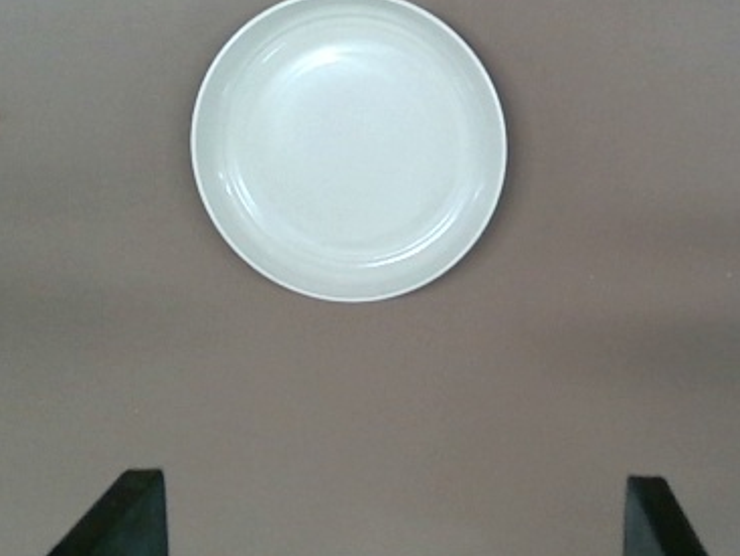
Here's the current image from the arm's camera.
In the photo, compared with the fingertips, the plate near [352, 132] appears higher.
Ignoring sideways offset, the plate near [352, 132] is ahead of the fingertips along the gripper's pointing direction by 0.358 m.
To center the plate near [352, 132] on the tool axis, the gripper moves 0.052 m left and 0.068 m up.
